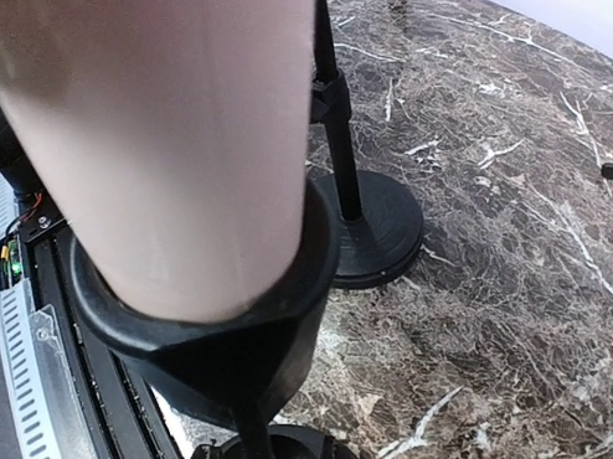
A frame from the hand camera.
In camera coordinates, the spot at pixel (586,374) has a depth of 9.6 inches.
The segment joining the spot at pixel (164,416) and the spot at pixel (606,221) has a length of 15.7 inches.
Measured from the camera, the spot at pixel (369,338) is 11.4 inches away.
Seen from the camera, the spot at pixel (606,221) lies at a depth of 12.5 inches.
